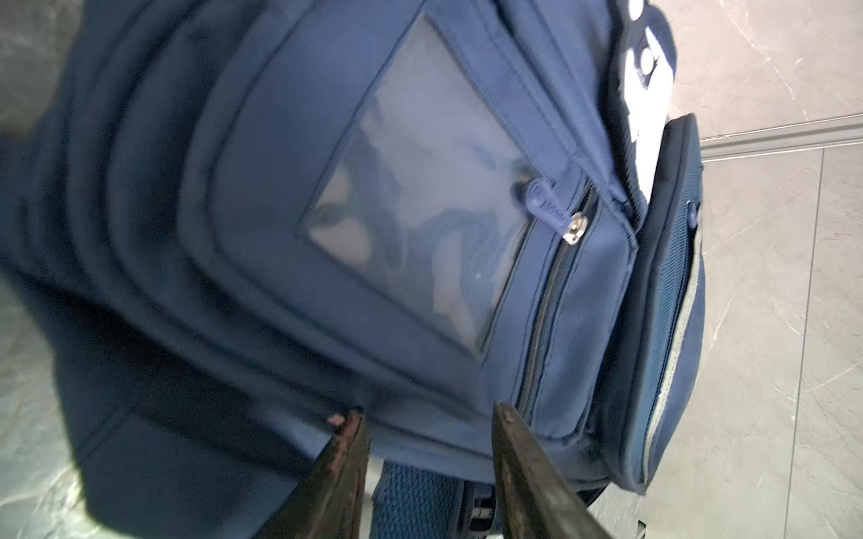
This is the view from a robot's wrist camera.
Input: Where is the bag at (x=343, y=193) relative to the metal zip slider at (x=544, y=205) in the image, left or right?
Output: Left.
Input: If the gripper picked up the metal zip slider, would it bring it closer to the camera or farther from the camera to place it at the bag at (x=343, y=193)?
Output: Closer.
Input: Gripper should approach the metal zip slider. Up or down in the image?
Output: Up.
